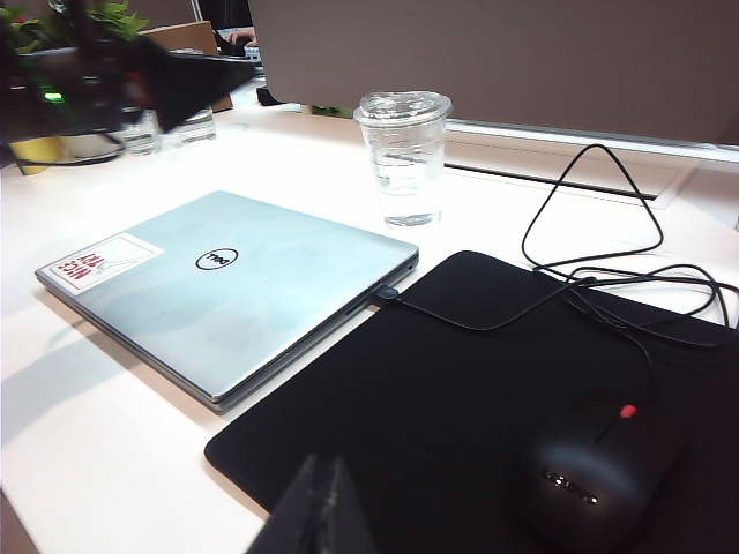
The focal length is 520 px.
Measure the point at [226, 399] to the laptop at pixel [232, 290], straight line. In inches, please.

Roughly 4.9 in.

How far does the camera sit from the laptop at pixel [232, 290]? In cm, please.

Depth: 44.2 cm.

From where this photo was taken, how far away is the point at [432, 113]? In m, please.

Approximately 0.484 m.

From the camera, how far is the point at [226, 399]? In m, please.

It's 0.340 m away.

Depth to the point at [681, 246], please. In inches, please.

The camera is 18.1 in from the point at [681, 246].

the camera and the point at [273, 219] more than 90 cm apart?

no

